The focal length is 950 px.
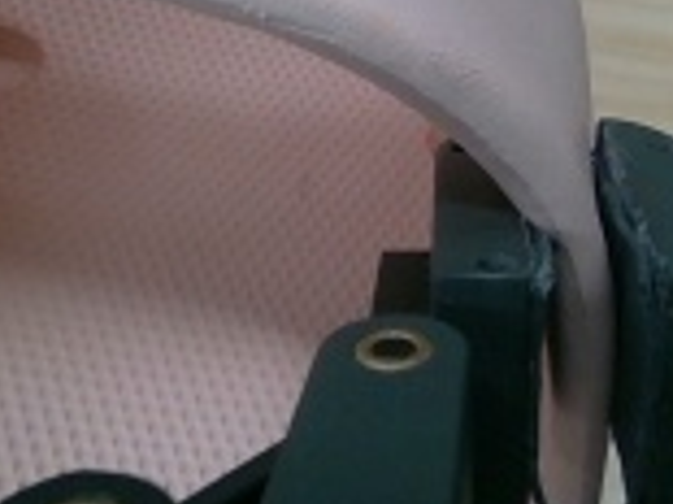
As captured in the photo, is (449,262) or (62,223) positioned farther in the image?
(62,223)

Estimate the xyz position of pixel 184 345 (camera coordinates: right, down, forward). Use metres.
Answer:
(-0.025, 0.015, 0.168)

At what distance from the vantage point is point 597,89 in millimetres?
286

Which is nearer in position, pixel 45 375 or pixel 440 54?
pixel 440 54

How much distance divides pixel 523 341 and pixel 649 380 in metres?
0.011

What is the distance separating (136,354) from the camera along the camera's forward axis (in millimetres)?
165

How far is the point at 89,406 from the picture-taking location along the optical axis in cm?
15.8

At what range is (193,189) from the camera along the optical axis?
0.570 ft

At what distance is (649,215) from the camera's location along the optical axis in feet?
0.271

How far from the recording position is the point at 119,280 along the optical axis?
17.1cm

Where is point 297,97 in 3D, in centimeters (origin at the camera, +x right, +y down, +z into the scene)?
(-0.7, -2.8, 17.0)

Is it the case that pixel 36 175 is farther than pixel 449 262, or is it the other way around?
pixel 36 175

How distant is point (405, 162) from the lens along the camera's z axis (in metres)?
0.166

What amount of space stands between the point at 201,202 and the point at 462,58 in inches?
3.97

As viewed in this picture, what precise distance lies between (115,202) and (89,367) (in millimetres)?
30

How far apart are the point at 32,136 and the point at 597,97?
0.578 ft

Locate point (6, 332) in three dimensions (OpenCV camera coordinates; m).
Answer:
(-0.052, 0.012, 0.164)

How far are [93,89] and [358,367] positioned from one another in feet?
0.385

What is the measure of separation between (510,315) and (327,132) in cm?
9.7

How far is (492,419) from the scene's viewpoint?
3.15 inches

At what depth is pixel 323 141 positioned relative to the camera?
0.170 m
